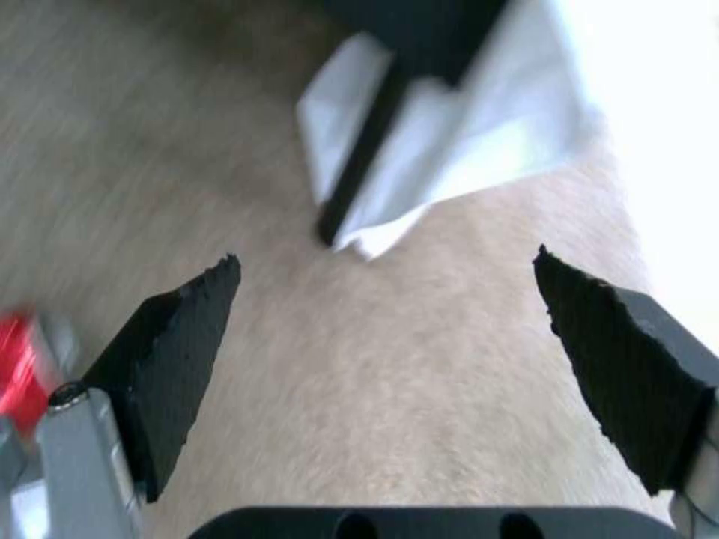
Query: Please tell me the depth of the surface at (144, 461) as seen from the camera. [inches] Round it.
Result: 3 in
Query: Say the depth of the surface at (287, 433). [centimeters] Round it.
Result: 31 cm
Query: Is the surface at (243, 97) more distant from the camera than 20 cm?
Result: Yep
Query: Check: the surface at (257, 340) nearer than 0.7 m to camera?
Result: Yep
